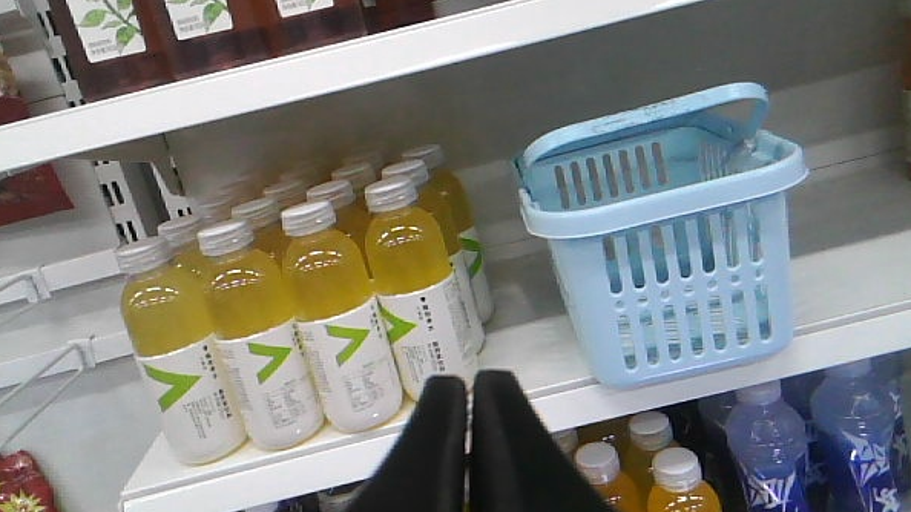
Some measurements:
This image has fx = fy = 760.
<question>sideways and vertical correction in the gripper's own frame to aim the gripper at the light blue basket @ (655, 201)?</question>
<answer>right by 130 mm / down by 90 mm</answer>
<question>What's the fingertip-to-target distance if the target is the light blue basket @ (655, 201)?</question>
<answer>roughly 404 mm</answer>
